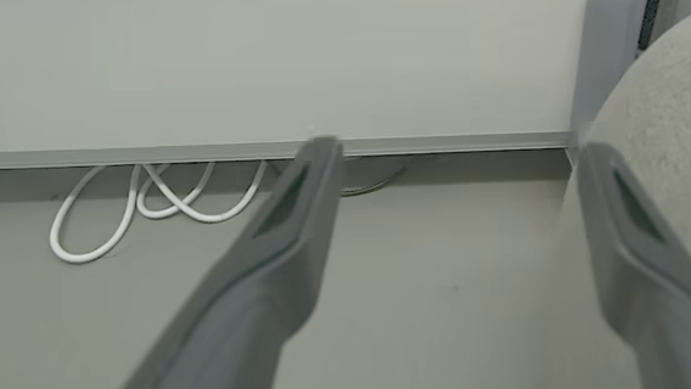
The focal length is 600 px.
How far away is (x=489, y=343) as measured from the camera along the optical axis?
50.1 centimetres

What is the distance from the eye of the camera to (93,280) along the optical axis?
0.611m

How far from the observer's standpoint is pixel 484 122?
1.867ft

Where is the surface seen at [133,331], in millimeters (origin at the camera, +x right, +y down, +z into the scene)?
(-176, 114, 563)

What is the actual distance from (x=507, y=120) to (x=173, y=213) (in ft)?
1.172

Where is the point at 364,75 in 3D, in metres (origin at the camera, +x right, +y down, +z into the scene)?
(0.016, -0.108, 0.542)

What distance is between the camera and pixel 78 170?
0.740 m

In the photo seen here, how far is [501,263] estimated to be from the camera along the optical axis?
56.2cm

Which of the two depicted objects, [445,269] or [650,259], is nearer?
[650,259]

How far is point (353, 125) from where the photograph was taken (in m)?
0.583

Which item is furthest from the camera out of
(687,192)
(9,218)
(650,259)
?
(9,218)

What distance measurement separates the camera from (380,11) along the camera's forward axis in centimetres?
49.8

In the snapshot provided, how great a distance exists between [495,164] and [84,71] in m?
0.415

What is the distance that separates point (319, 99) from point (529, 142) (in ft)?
0.700

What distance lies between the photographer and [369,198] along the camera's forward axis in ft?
2.136

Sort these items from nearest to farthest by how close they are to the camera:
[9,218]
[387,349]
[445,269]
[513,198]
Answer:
[387,349], [445,269], [513,198], [9,218]

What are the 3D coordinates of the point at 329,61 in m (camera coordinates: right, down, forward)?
(-0.015, -0.119, 0.536)

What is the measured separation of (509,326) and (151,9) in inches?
15.79

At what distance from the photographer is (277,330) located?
0.084 meters

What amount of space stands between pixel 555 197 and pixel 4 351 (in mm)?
518

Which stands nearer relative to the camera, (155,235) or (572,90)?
(572,90)

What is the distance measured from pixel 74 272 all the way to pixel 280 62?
0.280m

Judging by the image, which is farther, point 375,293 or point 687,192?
point 375,293
